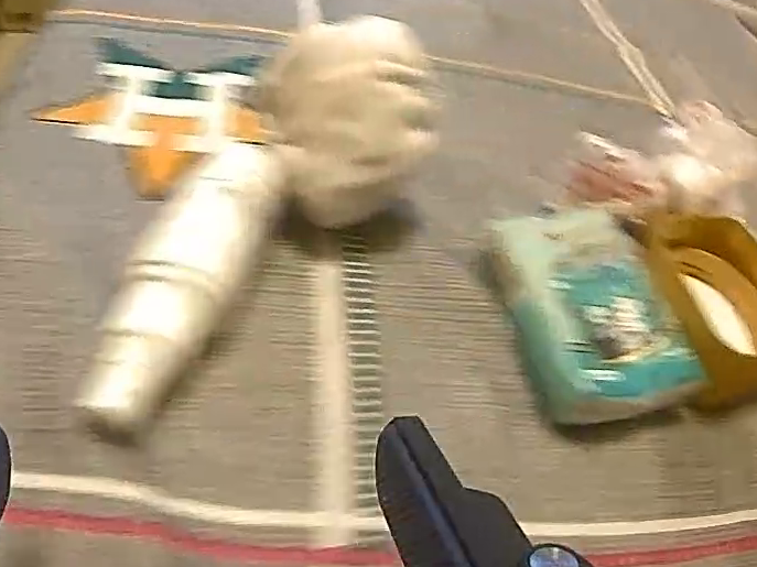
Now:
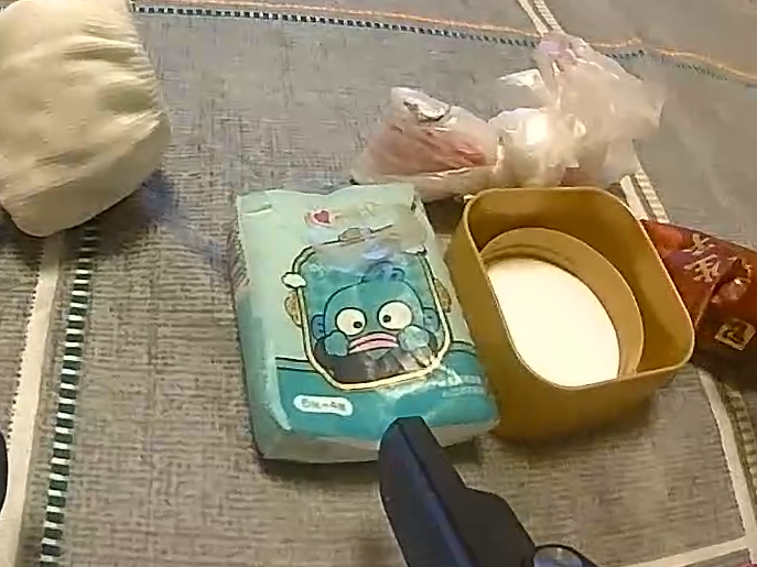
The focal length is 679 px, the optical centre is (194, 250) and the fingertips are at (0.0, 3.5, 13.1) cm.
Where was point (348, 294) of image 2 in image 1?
[587, 289]
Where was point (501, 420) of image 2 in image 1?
[709, 386]
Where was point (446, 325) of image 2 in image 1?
[660, 316]
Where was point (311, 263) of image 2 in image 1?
[554, 265]
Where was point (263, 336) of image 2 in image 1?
[549, 322]
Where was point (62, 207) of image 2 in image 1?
[354, 204]
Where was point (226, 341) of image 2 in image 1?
[483, 324]
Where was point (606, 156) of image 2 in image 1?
[728, 196]
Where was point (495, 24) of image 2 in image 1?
[617, 91]
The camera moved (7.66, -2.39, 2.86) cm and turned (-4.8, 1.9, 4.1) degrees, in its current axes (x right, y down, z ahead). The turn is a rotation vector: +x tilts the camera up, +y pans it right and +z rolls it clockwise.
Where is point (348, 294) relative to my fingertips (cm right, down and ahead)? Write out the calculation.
In image 1: (587, 289)
Lens distortion: too large to triangulate
Depth by eye ≈ 16.4 cm
Right of the camera = (x - centre x) × depth / focal length = (348 - 194) × 16.4 / 679 = 3.7 cm
Down from the camera = (y - centre y) × depth / focal length = (294 - 250) × 16.4 / 679 = 1.1 cm
From the fingertips = (right, down, depth) - fingertips = (3.7, 1.1, 16.4) - (0.0, 3.5, 13.1) = (3.7, -2.4, 3.3) cm
Between the fingers? no
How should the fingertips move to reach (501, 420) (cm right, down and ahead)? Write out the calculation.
In image 1: (709, 386)
Lens distortion: too large to triangulate
Depth by eye ≈ 15.9 cm
Right of the camera ≈ 8.0 cm
Down from the camera ≈ 4.4 cm
From the fingertips = (right, down, depth) - fingertips = (8.0, 4.4, 15.9) - (0.0, 3.5, 13.1) = (8.0, 0.9, 2.8) cm
Between the fingers? no
